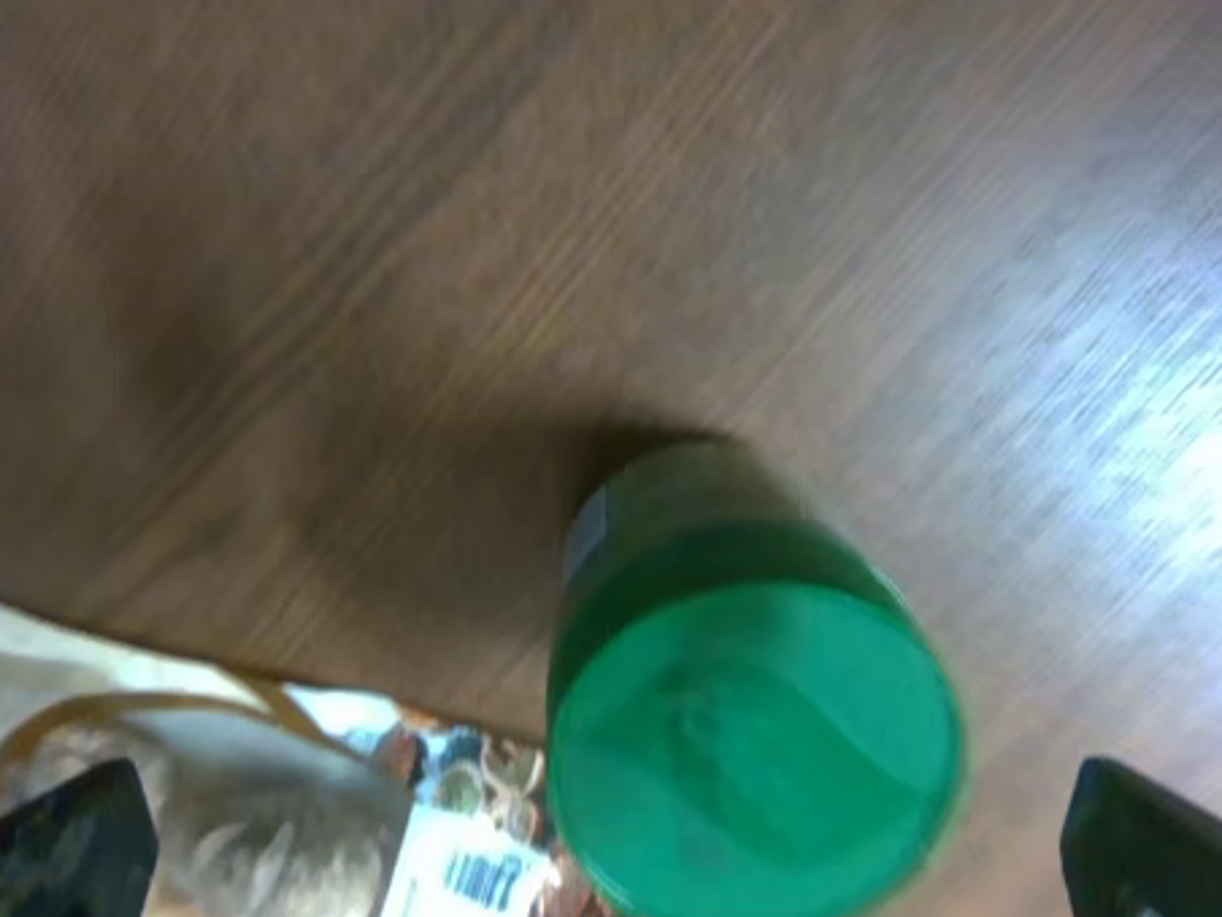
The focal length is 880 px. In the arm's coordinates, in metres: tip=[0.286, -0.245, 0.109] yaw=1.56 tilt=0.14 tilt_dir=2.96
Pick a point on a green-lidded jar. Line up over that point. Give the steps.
Green-lidded jar: pixel (758, 715)
Spot straight below the gripper: (610, 655)
Gap right in the picture ≈ 0.022 m
Gap up in the picture ≈ -0.010 m
Picture right, in the arm's axes = (cos(yaw), sin(yaw)) = (cos(1.56), sin(1.56)) = (0.011, 1.000)
Picture up, in the arm's axes = (-sin(yaw), cos(yaw)) = (-1.000, 0.011)
Move = gap right × picture right + gap up × picture up = 0.022 × (0.011, 1.000) + (-0.010) × (-1.000, 0.011) = (0.010, 0.022) m
Target = tip + move = (0.286, -0.245) + (0.010, 0.022) = (0.296, -0.223) m
Length of the move = √(0.010² + 0.022²) = 0.024 m
Lined up to begin with (within 0.02 m)? 0.024 ≥ 0.02, so no
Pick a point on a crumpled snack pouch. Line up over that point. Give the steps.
Crumpled snack pouch: pixel (168, 758)
Spot straight below the gripper: (610, 655)
Gap right in the picture ≈ -0.102 m
Gap up in the picture ≈ -0.061 m
Picture right, in the arm's axes = (cos(yaw), sin(yaw)) = (cos(1.56), sin(1.56)) = (0.011, 1.000)
Picture up, in the arm's axes = (-sin(yaw), cos(yaw)) = (-1.000, 0.011)
Move = gap right × picture right + gap up × picture up = -0.102 × (0.011, 1.000) + (-0.061) × (-1.000, 0.011) = (0.060, -0.103) m
Target = tip + move = (0.286, -0.245) + (0.060, -0.103) = (0.346, -0.348) m
Length of the move = √(0.060² + (-0.103)²) = 0.119 m
Lined up to begin with (within 0.02 m)? 0.119 ≥ 0.02, so no
